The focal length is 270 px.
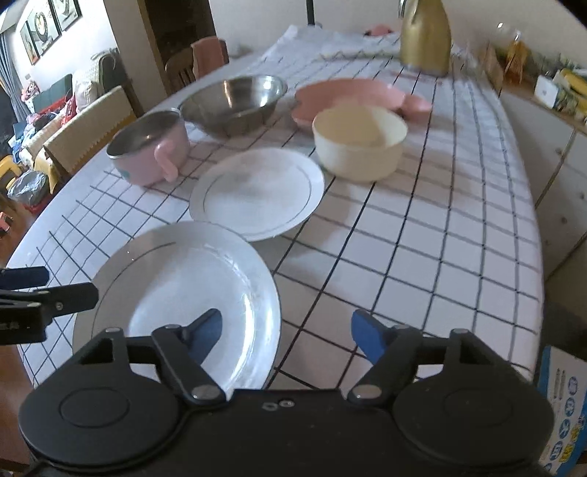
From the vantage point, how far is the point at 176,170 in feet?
1.066

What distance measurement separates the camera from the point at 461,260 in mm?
240

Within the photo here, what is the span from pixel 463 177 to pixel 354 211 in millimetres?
177

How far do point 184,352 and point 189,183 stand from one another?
0.328m

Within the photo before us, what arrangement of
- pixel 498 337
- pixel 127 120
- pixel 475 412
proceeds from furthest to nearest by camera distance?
pixel 127 120
pixel 498 337
pixel 475 412

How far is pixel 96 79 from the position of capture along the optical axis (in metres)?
1.381

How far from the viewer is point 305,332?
0.222 meters

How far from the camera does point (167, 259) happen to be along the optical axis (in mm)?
265

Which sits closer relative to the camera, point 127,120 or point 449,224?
point 449,224

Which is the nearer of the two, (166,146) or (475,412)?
(475,412)

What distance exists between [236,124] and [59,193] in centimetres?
41.8

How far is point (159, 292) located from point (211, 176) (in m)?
0.167

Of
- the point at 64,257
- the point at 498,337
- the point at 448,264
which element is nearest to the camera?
the point at 498,337

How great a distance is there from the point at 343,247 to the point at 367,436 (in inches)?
9.09

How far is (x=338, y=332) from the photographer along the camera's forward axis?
21.8cm

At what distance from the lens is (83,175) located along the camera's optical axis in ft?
1.444

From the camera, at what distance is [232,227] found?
296 mm

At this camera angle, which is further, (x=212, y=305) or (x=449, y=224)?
(x=449, y=224)

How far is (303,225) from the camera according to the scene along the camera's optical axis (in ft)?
0.950

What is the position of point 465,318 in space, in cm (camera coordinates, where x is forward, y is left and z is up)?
(20.6, -16.1, -6.2)

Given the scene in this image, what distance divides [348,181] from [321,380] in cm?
23.1

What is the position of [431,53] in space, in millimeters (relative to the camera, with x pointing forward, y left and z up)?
(496, -370, 509)

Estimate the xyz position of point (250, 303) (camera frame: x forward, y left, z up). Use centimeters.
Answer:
(22.6, 3.2, -4.5)
